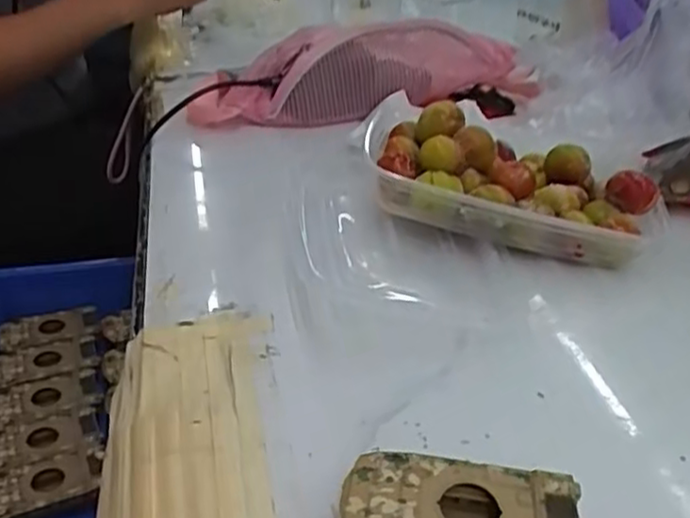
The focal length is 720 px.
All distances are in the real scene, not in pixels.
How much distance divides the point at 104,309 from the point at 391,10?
509mm

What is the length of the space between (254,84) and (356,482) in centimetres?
44.5

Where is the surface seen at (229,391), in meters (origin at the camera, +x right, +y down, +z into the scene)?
(-0.061, 0.069, 0.377)

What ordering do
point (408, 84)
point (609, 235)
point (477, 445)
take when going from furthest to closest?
point (408, 84) → point (609, 235) → point (477, 445)

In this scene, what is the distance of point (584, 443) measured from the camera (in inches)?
14.22

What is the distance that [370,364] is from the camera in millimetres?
403

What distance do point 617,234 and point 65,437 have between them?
1.544 ft

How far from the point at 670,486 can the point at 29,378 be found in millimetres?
557

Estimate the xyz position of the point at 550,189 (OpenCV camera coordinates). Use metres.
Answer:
(0.145, -0.049, 0.507)

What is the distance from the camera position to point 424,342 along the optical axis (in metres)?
0.41

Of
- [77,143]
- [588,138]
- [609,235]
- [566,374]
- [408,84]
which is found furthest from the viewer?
[77,143]

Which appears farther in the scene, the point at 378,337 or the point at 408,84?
the point at 408,84

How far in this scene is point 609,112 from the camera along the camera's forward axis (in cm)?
60.3

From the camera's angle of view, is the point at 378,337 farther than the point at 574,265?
No

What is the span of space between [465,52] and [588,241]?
0.34m

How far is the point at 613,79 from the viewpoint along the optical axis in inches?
23.94

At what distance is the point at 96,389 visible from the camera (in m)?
0.66

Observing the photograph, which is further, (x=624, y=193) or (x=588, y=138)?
(x=588, y=138)

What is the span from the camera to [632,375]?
0.41 metres

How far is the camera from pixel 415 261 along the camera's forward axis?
1.568ft

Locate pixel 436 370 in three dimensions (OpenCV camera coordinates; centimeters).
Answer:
(5.1, 6.2, 40.0)

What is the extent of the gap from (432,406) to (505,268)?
13.2 centimetres

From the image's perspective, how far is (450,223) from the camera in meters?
0.50
